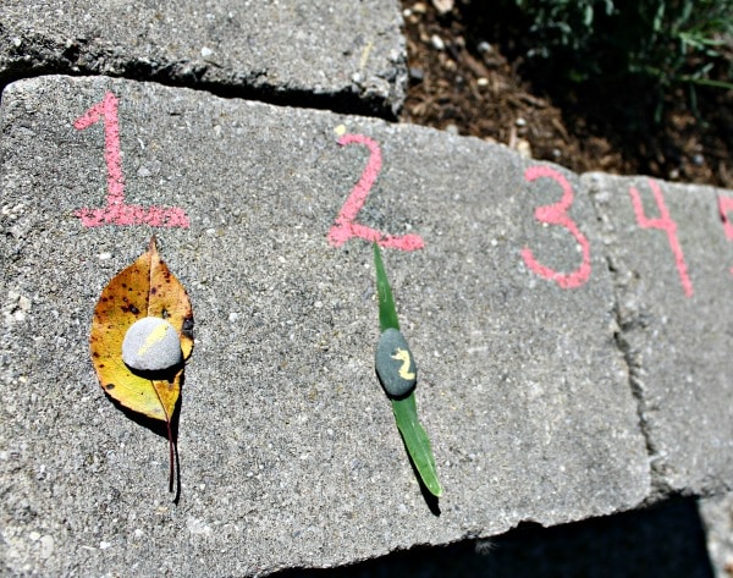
- distance the yellow autumn leaf near (116,323) to the green grass blade near (408,402) (inches): 4.8
- approx. length of the green grass blade near (408,402) (inches): 4.1
- grip width for the green grass blade near (408,402) (inches): 0.4
- width of the yellow autumn leaf near (116,323) in scene (inches): 1.5
- the pebble on leaf near (395,363) real-world length (inches): 1.1
